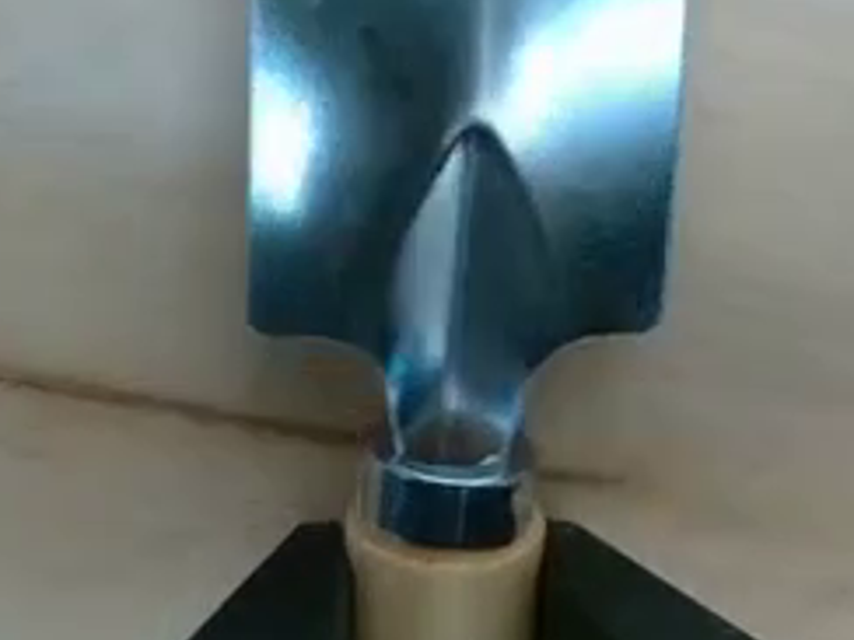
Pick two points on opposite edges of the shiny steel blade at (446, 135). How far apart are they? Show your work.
Actual size ≈ 3.1 cm
Opposite edges: (254, 131), (674, 140)
Size in pixels = √((674 − 254)² + (140 − 131)²) = 420 px
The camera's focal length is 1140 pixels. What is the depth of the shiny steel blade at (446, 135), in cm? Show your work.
Depth = focal length × actual size ÷ size in pixels = 1140 × 3.1 ÷ 420 = 8.4 cm
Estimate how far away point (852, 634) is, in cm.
10.6
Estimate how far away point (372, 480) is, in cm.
9.2
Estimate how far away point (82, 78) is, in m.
0.084
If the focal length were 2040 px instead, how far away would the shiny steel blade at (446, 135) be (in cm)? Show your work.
Depth = focal length × actual size ÷ size in pixels = 2040 × 3.1 ÷ 420 = 15.1 cm
